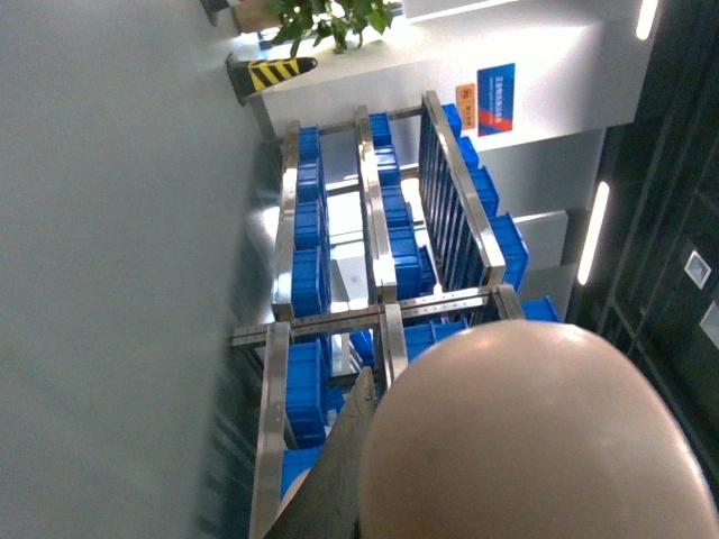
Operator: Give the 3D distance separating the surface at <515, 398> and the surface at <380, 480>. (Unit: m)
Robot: approx. 0.028 m
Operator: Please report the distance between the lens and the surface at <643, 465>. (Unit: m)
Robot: approx. 0.073 m
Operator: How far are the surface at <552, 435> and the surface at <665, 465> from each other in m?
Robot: approx. 0.018 m
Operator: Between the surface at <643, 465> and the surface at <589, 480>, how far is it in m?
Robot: approx. 0.010 m
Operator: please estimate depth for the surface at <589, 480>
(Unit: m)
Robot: approx. 0.072 m
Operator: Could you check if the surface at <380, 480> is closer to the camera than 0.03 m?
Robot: no
